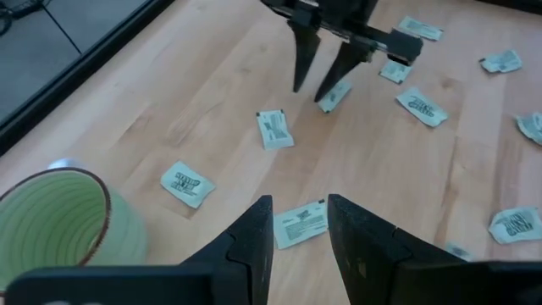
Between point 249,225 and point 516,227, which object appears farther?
point 516,227

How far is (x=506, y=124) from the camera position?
341 mm

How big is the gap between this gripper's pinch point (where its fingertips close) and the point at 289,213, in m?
0.183

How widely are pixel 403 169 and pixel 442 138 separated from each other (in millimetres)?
71

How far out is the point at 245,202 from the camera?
296 millimetres

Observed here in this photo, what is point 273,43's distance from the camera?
0.421 meters

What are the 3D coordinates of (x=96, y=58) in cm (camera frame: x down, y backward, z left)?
(-14.1, -39.3, 25.6)

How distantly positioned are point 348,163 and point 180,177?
0.193 metres

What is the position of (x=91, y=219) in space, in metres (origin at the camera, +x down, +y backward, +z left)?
(0.060, -0.257, 0.172)

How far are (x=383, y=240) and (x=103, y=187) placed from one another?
198mm

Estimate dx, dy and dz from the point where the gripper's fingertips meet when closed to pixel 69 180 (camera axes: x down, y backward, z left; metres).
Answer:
(0.000, -0.100, 0.167)

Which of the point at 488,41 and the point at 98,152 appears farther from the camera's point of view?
the point at 488,41

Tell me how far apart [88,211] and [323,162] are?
0.241m

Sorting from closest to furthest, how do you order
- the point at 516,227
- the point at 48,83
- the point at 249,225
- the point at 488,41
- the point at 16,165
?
the point at 249,225, the point at 516,227, the point at 16,165, the point at 48,83, the point at 488,41

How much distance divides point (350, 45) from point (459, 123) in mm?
180

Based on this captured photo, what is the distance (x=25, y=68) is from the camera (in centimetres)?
161.5

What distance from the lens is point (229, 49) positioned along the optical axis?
0.416m

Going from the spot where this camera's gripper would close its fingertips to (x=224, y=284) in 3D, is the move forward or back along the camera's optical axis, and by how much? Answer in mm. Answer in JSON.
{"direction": "back", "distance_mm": 70}

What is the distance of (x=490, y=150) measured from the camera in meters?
0.323

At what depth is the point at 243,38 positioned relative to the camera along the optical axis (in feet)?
1.408

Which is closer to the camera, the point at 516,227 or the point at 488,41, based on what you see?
the point at 516,227

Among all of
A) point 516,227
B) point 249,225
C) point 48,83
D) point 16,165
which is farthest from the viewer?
point 48,83

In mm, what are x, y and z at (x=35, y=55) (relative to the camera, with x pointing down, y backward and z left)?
(-614, -1670, 1463)

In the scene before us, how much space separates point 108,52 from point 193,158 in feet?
0.767

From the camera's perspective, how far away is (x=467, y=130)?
1.106 feet

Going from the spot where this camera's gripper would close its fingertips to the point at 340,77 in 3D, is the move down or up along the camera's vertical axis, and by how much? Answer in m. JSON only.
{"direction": "up", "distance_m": 0.107}

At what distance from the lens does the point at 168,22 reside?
0.452 metres
